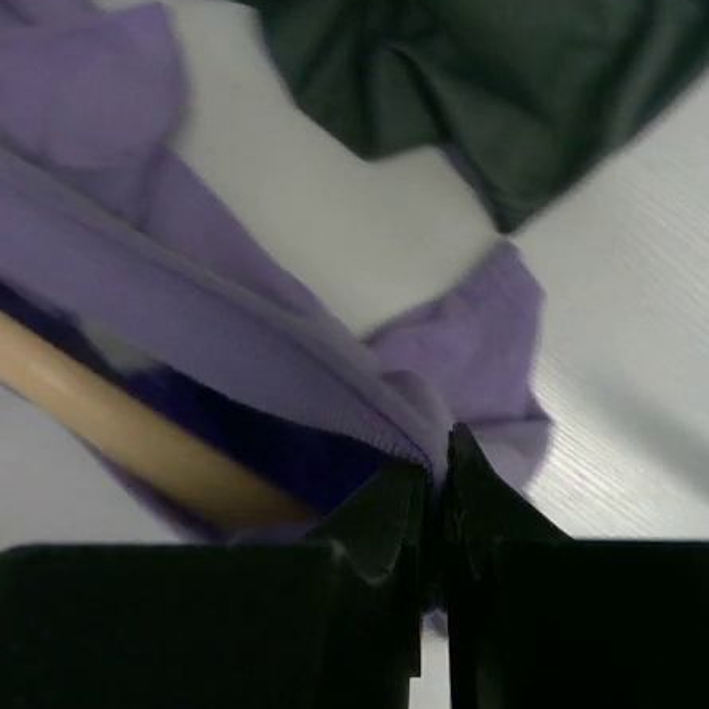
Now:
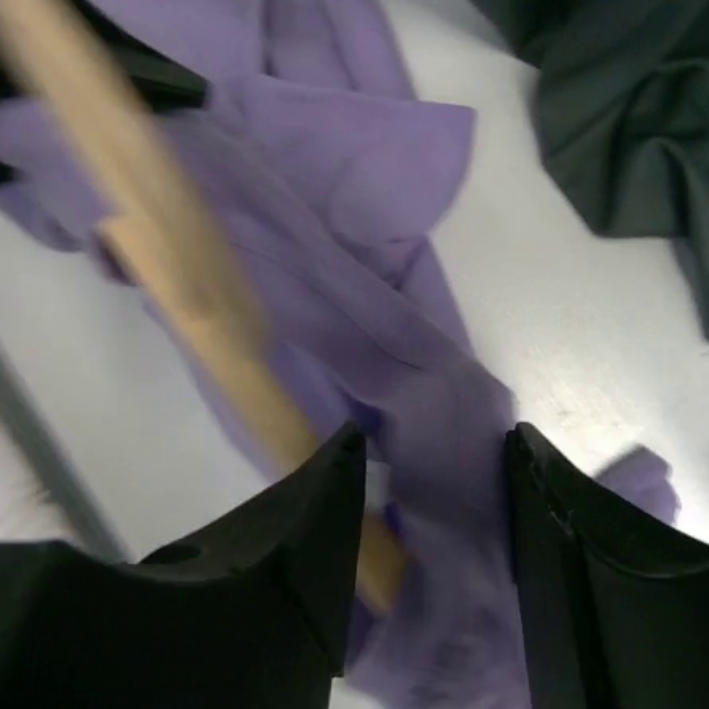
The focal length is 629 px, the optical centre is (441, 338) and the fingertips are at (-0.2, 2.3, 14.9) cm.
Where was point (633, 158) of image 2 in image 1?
[372, 70]
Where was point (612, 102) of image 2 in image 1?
[338, 21]
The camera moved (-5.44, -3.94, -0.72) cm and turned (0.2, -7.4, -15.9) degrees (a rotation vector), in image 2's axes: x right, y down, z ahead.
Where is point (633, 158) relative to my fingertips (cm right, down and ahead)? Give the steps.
Same point in image 1: (372, 70)
Lens distortion: small
With the camera's turn undone = (372, 70) rotated by (-0.2, 7.4, 15.9) degrees = (528, 75)
Disparity in x = 528 − 633 = -105 px
Pixels from centre = 528 − 441 = 87 px
Depth = (focal length × move right − pixels from centre × move ahead) ÷ disparity = (629 × (-5.44) − 87 × (-0.72)) ÷ (-105) = (-3421.76 − (-62.64)) ÷ (-105) = -3359.12 ÷ (-105) = 32.0 cm
Right of the camera = (x − centre x) × depth ÷ focal length = (633 − 441) × 32.0 ÷ 629 = 9.8 cm
Down from the camera = (y − centre y) × depth ÷ focal length = (158 − 338) × 32.0 ÷ 629 = -9.2 cm
Offset = (right, down, depth) − fingertips = (9.8, -9.2, 32.0) − (-0.2, 2.3, 14.9) = (10.0, -11.5, 17.1) cm
Between the fingers? no
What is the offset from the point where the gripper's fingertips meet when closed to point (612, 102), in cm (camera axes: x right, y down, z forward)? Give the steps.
Same point in image 1: (338, 21)
Lens distortion: small
With the camera's turn undone = (338, 21) rotated by (-0.2, 7.4, 15.9) degrees = (509, 20)
Disparity in x = 509 − 612 = -103 px
Pixels from centre = 509 − 441 = 68 px
Depth = (focal length × move right − pixels from centre × move ahead) ÷ disparity = (629 × (-5.44) − 68 × (-0.72)) ÷ (-103) = (-3421.76 − (-48.96)) ÷ (-103) = -3372.8 ÷ (-103) = 32.7 cm
Right of the camera ≈ 9.0 cm
Down from the camera ≈ -12.4 cm
Offset = (right, down, depth) − fingertips = (9.0, -12.4, 32.7) − (-0.2, 2.3, 14.9) = (9.2, -14.7, 17.8) cm
Between the fingers? no
